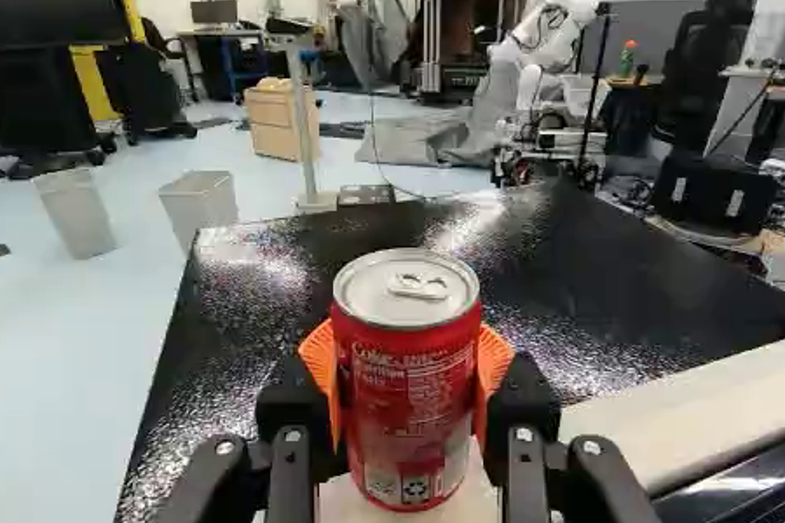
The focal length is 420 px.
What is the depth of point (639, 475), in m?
0.197
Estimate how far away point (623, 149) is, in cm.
294.5
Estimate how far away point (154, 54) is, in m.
4.083
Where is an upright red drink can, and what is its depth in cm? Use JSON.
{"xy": [407, 394], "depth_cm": 15.4}
